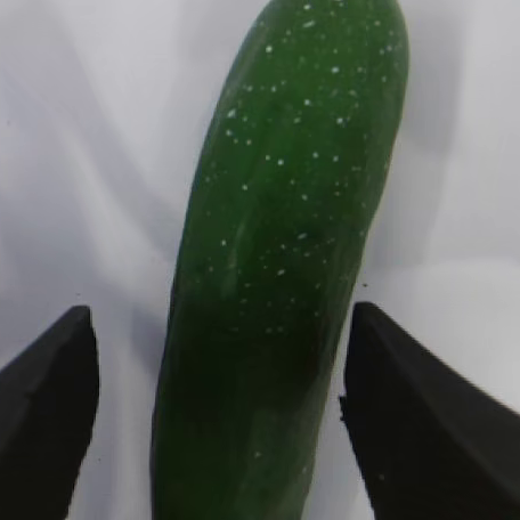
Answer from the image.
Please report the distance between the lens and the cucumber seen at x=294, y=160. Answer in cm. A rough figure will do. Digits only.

12

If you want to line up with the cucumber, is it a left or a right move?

right

